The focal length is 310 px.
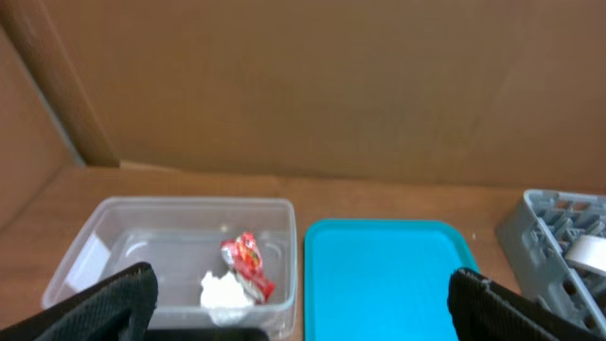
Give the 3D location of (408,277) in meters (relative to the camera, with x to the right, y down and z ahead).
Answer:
(0.182, 0.185, 0.535)

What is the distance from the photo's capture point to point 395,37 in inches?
19.51

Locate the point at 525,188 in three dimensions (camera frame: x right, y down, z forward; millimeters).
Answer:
(523, 43, 721)

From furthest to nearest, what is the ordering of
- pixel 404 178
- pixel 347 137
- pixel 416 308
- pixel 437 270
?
1. pixel 404 178
2. pixel 347 137
3. pixel 437 270
4. pixel 416 308

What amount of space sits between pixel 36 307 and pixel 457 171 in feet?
2.675

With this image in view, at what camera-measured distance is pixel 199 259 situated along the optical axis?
1.759 ft

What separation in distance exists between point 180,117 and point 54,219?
311 mm

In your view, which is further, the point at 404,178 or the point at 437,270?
the point at 404,178

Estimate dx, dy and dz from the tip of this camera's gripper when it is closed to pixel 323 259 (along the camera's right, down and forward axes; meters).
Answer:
(0.035, 0.125, 0.459)

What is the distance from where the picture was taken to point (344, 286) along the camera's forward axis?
0.517m

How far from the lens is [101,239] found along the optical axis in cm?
48.8

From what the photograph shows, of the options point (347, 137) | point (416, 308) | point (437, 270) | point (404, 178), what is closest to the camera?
point (416, 308)

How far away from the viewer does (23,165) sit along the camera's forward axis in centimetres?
59.5

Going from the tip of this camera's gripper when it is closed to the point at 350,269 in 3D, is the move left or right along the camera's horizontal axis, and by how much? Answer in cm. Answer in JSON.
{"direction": "right", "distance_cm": 8.3}

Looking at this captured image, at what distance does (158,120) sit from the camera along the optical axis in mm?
627

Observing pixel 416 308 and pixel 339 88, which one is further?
pixel 339 88

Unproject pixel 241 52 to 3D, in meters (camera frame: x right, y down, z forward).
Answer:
(-0.106, -0.202, 0.524)

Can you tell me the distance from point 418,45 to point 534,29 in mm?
178

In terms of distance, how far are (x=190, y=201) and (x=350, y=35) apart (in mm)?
378

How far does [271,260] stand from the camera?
0.541 meters

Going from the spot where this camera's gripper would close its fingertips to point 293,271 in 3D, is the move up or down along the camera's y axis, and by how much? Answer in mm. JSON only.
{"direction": "down", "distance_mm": 105}

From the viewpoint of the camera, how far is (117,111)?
0.618 meters

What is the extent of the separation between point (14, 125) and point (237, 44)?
1.472 feet

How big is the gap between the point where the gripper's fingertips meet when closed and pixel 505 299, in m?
0.054

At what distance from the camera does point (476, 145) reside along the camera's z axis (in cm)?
63.9

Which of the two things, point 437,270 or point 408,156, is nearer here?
point 437,270

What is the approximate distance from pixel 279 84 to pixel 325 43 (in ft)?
0.361
